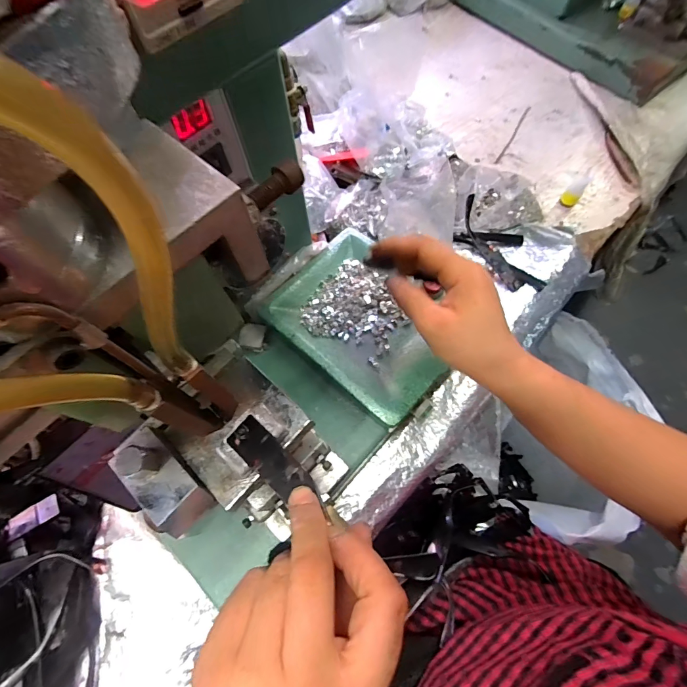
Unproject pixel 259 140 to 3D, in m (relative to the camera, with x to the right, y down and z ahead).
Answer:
(-0.063, -0.152, 0.283)

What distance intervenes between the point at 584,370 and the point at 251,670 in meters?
0.818

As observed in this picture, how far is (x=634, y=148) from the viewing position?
0.776 metres

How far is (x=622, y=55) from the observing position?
0.909 metres

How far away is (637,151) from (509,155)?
30.6 centimetres

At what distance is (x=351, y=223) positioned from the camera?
53.1 centimetres

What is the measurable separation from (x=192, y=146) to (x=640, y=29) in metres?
1.127

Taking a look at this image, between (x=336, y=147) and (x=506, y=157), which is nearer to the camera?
(x=336, y=147)

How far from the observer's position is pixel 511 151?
70.8 centimetres

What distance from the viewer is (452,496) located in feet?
1.551

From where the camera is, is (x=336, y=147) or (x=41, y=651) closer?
(x=41, y=651)

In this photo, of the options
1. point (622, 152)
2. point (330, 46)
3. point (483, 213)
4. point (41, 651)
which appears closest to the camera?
point (41, 651)

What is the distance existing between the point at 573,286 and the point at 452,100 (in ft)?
1.582

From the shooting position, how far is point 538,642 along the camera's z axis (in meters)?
0.263

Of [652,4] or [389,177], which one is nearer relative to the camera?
[389,177]

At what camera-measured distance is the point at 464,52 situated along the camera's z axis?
88.6cm

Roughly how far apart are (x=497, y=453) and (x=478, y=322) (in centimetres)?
45.6

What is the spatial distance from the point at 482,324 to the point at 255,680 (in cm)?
23.9

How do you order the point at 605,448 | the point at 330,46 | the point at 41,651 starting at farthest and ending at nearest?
the point at 330,46
the point at 41,651
the point at 605,448

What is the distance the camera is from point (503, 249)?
56.6 cm

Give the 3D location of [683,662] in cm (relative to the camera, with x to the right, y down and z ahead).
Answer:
(17.1, 16.1, 19.0)

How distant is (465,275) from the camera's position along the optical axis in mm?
280

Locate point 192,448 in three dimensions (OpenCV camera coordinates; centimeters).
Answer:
(-9.9, 6.9, 24.7)
